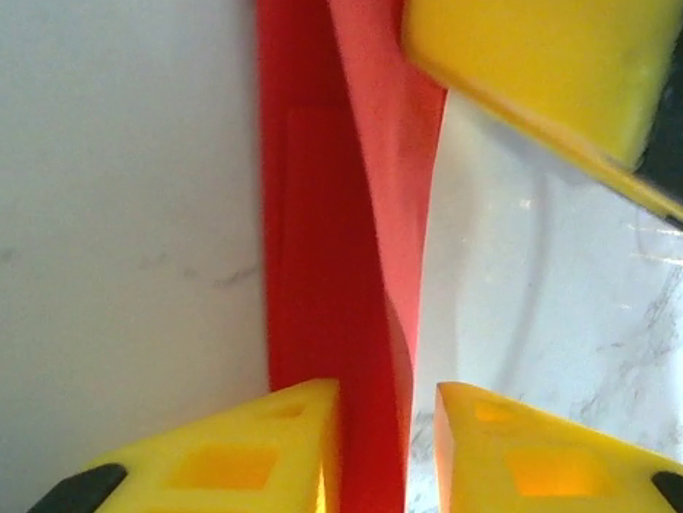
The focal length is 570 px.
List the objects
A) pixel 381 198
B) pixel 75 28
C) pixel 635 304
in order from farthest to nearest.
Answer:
pixel 635 304, pixel 381 198, pixel 75 28

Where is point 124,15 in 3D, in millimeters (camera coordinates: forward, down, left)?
(66, -28, 25)

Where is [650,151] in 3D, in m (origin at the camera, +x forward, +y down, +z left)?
(0.065, -0.013, -0.037)

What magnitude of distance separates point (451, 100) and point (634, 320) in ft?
0.474

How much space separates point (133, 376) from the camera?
0.075 m

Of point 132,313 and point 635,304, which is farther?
point 635,304

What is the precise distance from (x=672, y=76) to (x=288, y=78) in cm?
5.0

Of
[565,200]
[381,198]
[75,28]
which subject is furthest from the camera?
[565,200]

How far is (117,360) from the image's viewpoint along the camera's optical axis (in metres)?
0.073

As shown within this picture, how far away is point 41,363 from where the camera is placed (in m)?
0.067

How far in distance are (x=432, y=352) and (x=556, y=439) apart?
5.2 centimetres

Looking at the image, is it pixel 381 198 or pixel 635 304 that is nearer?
pixel 381 198

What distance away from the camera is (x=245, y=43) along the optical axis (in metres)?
0.077

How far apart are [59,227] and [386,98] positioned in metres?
0.051

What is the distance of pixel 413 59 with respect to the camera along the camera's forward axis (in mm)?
88

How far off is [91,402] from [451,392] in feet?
0.157

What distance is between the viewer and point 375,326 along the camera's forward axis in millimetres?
98

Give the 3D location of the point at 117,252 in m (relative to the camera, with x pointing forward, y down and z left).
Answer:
(0.071, -0.001, 0.027)

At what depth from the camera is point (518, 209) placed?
135 millimetres

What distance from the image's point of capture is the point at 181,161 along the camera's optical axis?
0.244 feet

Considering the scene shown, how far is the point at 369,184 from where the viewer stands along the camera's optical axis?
91 millimetres

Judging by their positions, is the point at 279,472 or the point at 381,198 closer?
the point at 279,472

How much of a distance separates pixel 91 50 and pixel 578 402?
0.173 meters
